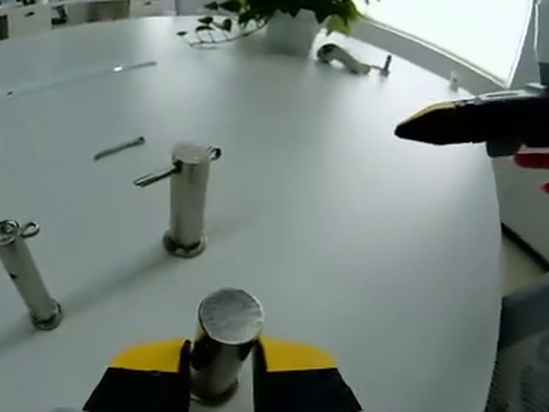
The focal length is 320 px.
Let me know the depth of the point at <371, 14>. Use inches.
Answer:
81.6 in
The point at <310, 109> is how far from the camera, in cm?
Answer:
44.0 cm
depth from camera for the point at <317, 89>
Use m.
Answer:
0.534 m
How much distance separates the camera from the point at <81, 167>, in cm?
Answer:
22.1 cm
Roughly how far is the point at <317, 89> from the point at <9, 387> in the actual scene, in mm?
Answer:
568 mm
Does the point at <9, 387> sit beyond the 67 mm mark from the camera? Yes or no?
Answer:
yes
